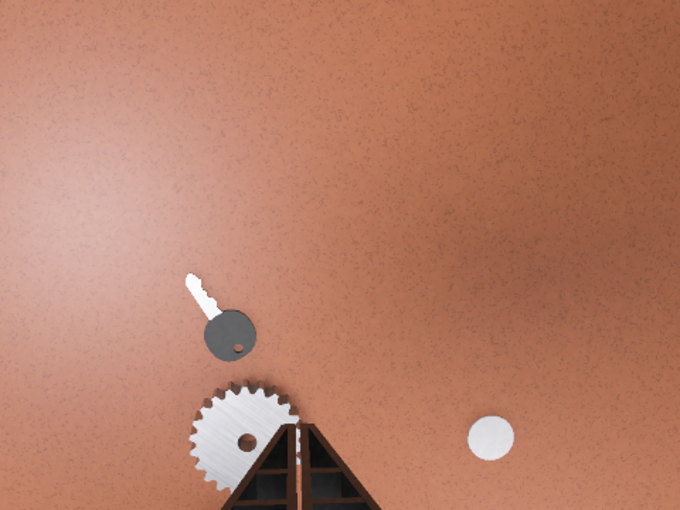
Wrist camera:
**Question:** how far away is the key at (x=223, y=326) from the camera in this shot
Use meters. Leave out the unit.
**Answer:** 0.316

**Question:** Straight-line distance, the coin at (x=490, y=437) to the key at (x=223, y=326) in meters? Leave out the unit.
**Answer:** 0.126

**Question:** How far away from the viewer does the coin at (x=490, y=437) sit in meters? Leave out the unit.
**Answer:** 0.335

**Question:** distance from camera to the spot at pixel (x=322, y=320) in meters? Leave out the unit.
**Answer:** 0.322

**Question:** Could you check if the spot at pixel (x=36, y=509) is closer to the camera than 0.6m? Reply YES or NO.
**Answer:** YES

**Question:** depth of the gear at (x=237, y=421)
Use meters. Leave out the unit.
**Answer:** 0.314

**Question:** If you measured straight from the spot at pixel (x=200, y=43) to the gear at (x=237, y=421) with a ruler, what would you get in meters? Leave out the unit.
**Answer:** 0.154

**Question:** What's the depth to the spot at pixel (x=106, y=316) in meters? Leave out the unit.
**Answer:** 0.314

